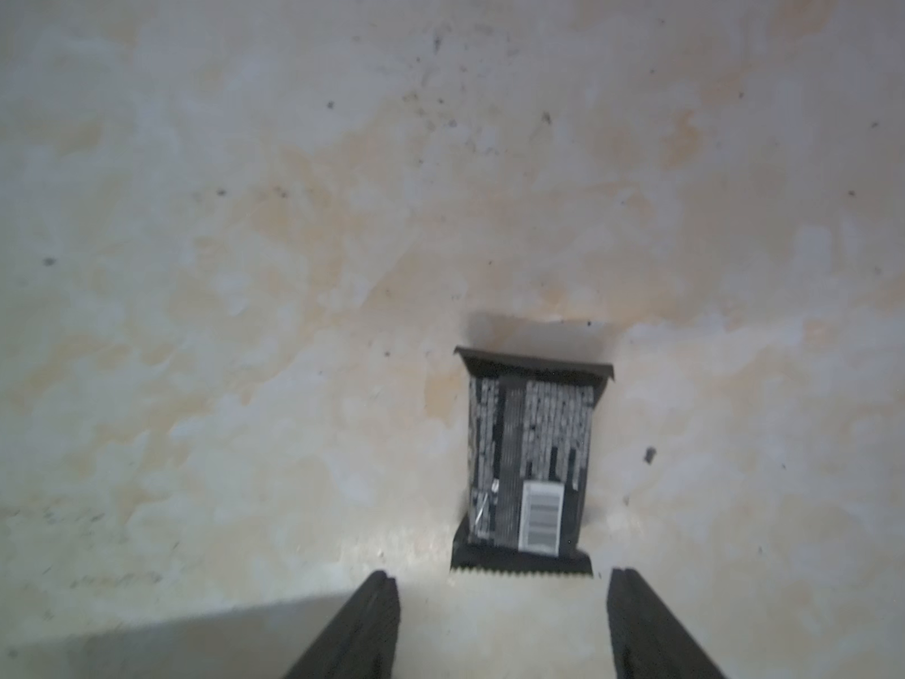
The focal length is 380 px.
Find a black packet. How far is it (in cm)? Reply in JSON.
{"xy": [533, 399], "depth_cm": 12.9}
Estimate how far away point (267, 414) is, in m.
0.15
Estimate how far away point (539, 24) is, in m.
0.12
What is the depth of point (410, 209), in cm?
12.8
